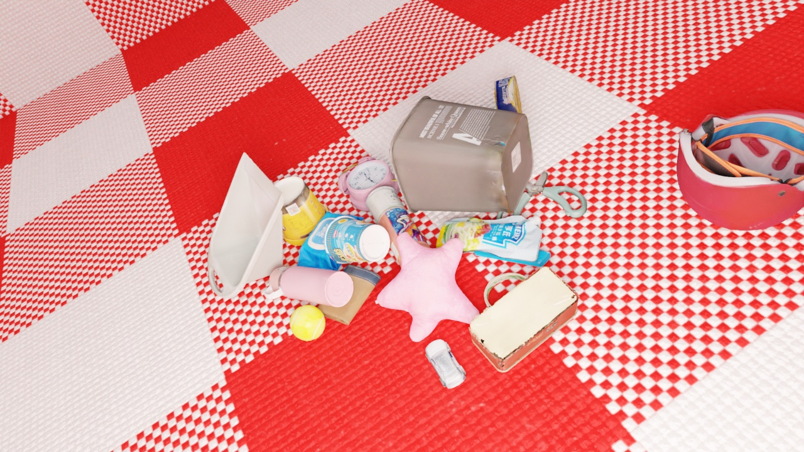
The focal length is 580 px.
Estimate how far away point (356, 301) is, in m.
1.088
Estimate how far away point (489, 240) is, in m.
1.041
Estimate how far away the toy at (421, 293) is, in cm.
101.3
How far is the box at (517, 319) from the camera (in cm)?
90.9
